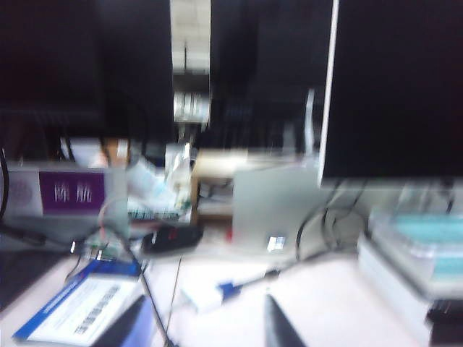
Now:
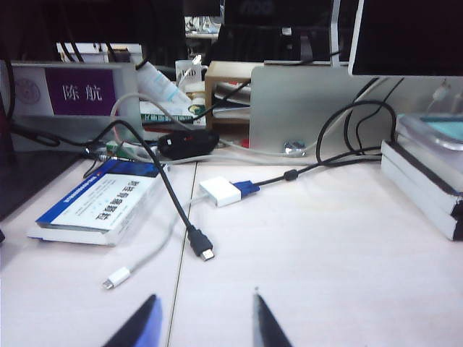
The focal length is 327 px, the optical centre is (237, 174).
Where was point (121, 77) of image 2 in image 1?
[111, 181]
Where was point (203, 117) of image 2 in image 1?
[188, 214]
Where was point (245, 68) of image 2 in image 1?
[229, 167]
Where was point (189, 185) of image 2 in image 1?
[170, 287]
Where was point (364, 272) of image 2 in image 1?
out of view
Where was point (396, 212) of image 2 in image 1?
[373, 318]
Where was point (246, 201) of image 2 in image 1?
[227, 305]
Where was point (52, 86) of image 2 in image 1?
[44, 189]
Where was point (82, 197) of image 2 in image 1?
[62, 307]
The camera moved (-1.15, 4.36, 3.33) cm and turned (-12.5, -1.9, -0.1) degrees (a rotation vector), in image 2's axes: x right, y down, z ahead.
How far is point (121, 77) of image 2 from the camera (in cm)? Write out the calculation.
In image 1: (111, 181)
Lens distortion: small
Corrected for the turn = (111, 181) rotated by (12.5, 1.9, 0.1) degrees = (121, 109)
Parallax in y = 109 − 77 = 32 px
Pixels from centre = 109 − 174 = -65 px
Depth = (focal length × move down − pixels from centre × move ahead) / parallax = (327 × 4.36 − (-65) × 3.33) / 32 = (1425.72 − (-216.45)) / 32 = 1642.17 / 32 = 51.3 cm
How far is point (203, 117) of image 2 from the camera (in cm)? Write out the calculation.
In image 1: (188, 214)
Lens distortion: small
Corrected for the turn = (188, 214) rotated by (12.5, 1.9, 0.1) degrees = (199, 142)
Parallax in y = 142 − 117 = 25 px
Pixels from centre = 142 − 174 = -32 px
Depth = (focal length × move down − pixels from centre × move ahead) / parallax = (327 × 4.36 − (-32) × 3.33) / 25 = (1425.72 − (-106.56)) / 25 = 1532.28 / 25 = 61.3 cm
